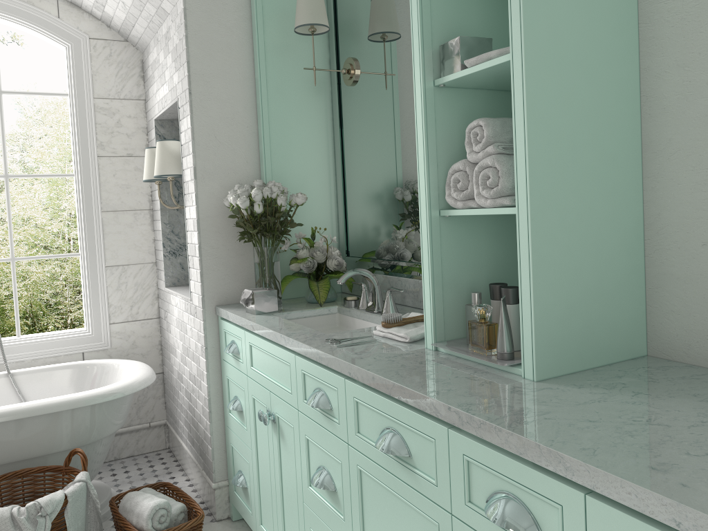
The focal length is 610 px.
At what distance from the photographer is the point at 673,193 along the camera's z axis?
5.53ft

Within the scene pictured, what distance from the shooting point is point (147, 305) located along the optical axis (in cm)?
421

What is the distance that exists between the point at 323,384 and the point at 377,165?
4.36 ft

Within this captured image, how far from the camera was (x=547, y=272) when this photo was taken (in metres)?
1.60

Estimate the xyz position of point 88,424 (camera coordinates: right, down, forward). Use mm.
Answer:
(-1351, 940, 3122)

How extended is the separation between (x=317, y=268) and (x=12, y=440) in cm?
167

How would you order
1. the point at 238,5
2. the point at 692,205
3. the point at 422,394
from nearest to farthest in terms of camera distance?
the point at 422,394, the point at 692,205, the point at 238,5

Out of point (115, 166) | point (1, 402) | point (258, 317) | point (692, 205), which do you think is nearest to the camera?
point (692, 205)

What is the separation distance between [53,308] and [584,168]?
333 inches

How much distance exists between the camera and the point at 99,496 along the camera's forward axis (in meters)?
3.41

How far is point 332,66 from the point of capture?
11.2 ft

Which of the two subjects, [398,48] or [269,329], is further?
[398,48]

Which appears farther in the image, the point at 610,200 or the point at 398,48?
the point at 398,48

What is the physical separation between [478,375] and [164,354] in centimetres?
305

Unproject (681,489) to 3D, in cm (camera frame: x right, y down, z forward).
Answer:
(52, 40, 97)

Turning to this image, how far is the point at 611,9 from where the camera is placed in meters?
1.69

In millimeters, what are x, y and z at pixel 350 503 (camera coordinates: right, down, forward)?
(-10, 841, 1952)

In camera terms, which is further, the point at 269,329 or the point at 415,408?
the point at 269,329

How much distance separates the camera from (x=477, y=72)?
178 cm

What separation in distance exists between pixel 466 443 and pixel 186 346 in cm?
251

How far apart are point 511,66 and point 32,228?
834 cm

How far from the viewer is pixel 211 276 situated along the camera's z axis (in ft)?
10.5

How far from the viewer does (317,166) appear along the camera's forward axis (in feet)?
11.2
